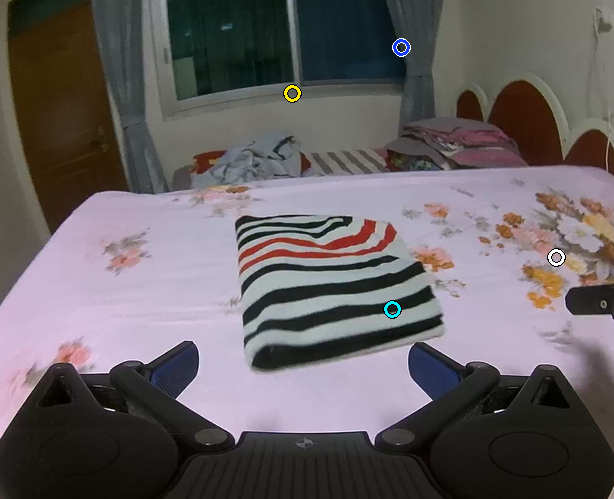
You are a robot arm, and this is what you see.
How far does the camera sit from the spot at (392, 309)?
Around 0.329 m
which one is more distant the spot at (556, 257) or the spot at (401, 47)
The spot at (401, 47)
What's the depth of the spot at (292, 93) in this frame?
Around 1.918 m
